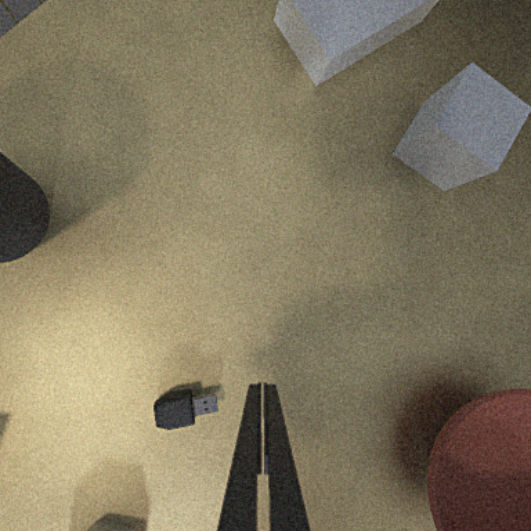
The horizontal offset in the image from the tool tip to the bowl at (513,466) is 14.5 cm to the right.
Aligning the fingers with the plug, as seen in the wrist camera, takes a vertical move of 4.5 cm down.
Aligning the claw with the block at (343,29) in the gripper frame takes 4.1 cm to the right and 12.2 cm up.
